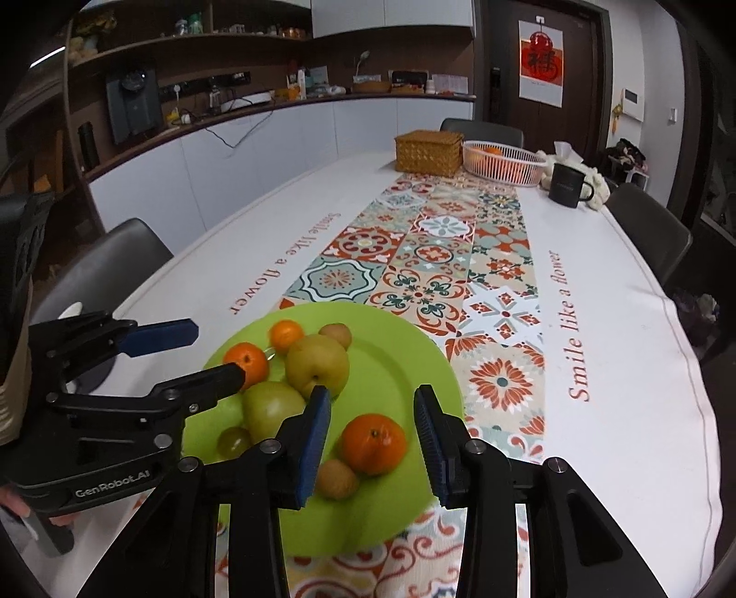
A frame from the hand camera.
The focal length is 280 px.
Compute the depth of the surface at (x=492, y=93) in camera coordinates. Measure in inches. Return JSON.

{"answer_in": 55.8}

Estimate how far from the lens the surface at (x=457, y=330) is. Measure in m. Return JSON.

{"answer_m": 0.270}

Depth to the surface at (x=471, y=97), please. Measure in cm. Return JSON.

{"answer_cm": 130.4}

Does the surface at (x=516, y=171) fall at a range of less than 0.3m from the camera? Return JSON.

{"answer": false}

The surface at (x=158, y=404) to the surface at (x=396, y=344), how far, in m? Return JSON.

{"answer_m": 0.186}

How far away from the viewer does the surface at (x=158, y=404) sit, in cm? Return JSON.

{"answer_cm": 8.7}

